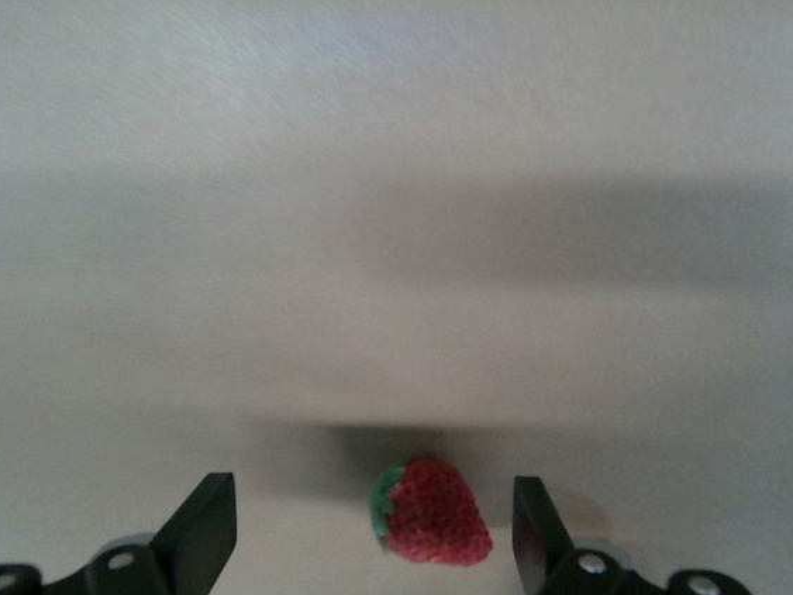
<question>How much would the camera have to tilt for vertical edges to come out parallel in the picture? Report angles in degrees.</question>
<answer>72 deg</answer>
